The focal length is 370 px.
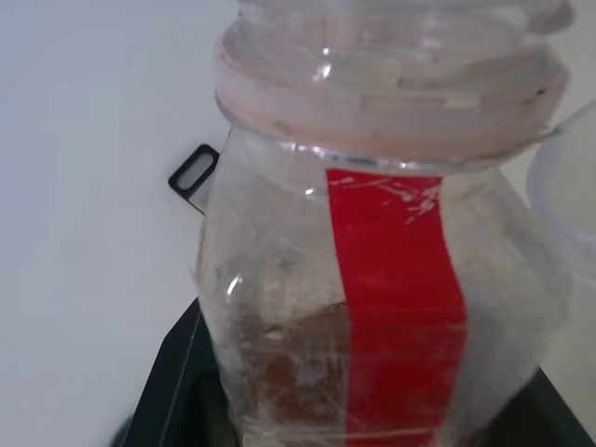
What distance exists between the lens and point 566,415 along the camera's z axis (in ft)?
0.213

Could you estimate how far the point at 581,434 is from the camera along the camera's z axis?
0.071 m

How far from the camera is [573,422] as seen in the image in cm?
6.8

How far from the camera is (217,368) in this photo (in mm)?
61

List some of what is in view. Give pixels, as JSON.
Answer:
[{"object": "red label strip", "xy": [397, 298]}]

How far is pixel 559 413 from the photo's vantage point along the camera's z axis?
2.46 inches

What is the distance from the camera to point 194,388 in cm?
5.9

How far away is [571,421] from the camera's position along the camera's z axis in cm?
6.8
